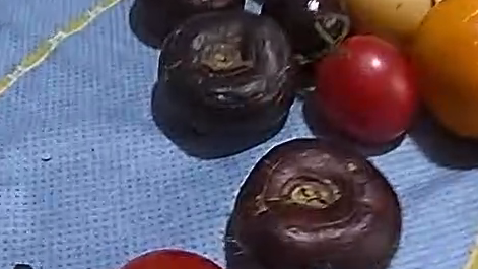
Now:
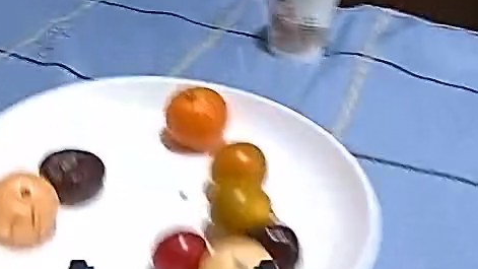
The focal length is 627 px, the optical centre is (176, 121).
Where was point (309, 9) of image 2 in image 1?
out of view
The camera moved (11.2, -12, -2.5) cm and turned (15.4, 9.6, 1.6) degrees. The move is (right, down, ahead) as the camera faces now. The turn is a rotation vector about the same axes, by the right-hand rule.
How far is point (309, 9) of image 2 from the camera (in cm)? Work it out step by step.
Match in image 1: out of view, so can't triangulate
Depth ≈ 55.8 cm
